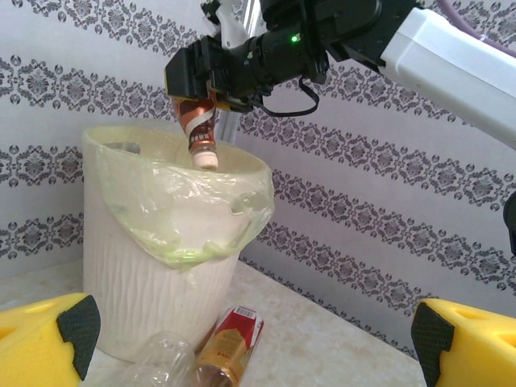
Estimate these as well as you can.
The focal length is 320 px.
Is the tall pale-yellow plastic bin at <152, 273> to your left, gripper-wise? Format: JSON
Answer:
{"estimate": true}
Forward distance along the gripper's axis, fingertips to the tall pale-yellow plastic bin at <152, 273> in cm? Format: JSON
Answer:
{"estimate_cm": 23.9}
